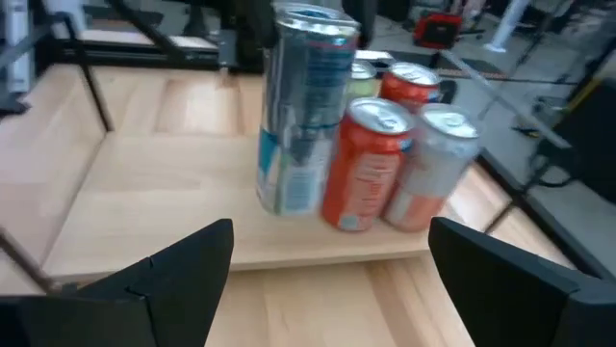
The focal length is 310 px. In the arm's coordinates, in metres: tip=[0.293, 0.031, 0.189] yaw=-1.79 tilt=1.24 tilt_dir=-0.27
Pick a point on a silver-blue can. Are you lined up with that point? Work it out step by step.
Silver-blue can: at (309, 59)
Spot straight below the gripper: below the picture
Gap right in the picture: about -0.012 m
Gap up in the picture: about 0.102 m
Picture right, in the arm's axes = (cos(yaw), sin(yaw)) = (cos(-1.79), sin(-1.79)) = (-0.217, -0.976)
Picture up, in the arm's axes = (-sin(yaw), cos(yaw)) = (0.976, -0.217)
Move = gap right * picture right + gap up * picture up = -0.012 * (-0.217, -0.976) + 0.102 * (0.976, -0.217) = (0.102, -0.010) m
Target = tip + move = (0.293, 0.031) + (0.102, -0.010) = (0.395, 0.021) m
Length of the move = sqrt(0.102^2 + (-0.010)^2) = 0.102 m
Lined up (within 0.02 m)? 0.102 >= 0.02, so no
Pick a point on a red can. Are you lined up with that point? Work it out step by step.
Red can: at (377, 124)
Spot straight below the gripper: below the picture
Gap right in the picture: about 0.054 m
Gap up in the picture: about 0.151 m
Picture right, in the arm's axes = (cos(yaw), sin(yaw)) = (cos(-1.79), sin(-1.79)) = (-0.217, -0.976)
Picture up, in the arm's axes = (-sin(yaw), cos(yaw)) = (0.976, -0.217)
Move = gap right * picture right + gap up * picture up = 0.054 * (-0.217, -0.976) + 0.151 * (0.976, -0.217) = (0.136, -0.085) m
Target = tip + move = (0.293, 0.031) + (0.136, -0.085) = (0.429, -0.054) m
Length of the move = sqrt(0.136^2 + (-0.085)^2) = 0.160 m
Lined up (within 0.02 m)? 0.160 >= 0.02, so no
